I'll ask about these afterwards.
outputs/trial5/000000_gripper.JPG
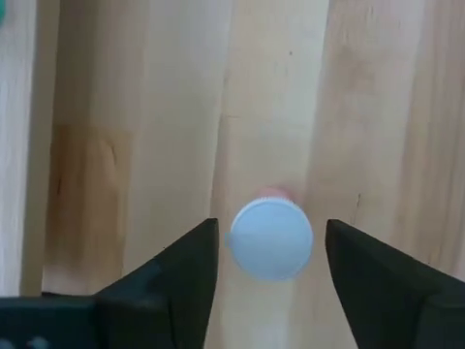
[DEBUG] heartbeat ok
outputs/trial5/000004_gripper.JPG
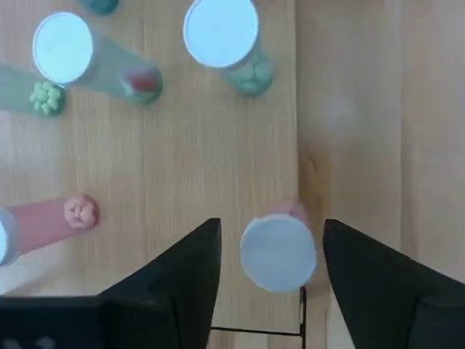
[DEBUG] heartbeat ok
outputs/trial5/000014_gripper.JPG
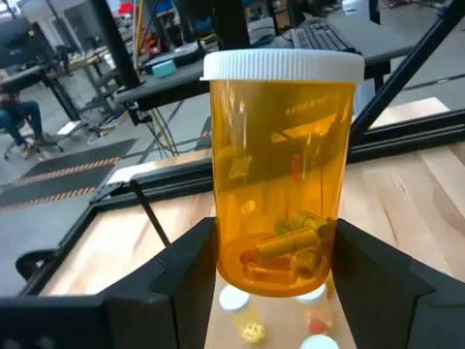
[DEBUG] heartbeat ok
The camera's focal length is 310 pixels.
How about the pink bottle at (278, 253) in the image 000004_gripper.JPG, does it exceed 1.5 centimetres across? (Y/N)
Y
